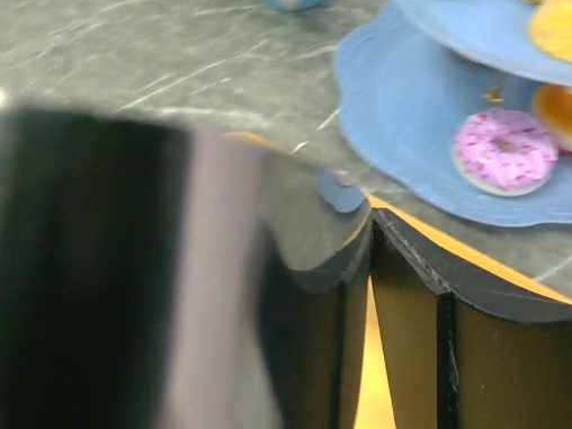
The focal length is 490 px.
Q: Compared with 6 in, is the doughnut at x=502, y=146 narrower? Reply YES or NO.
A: YES
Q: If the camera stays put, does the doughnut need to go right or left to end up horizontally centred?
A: left
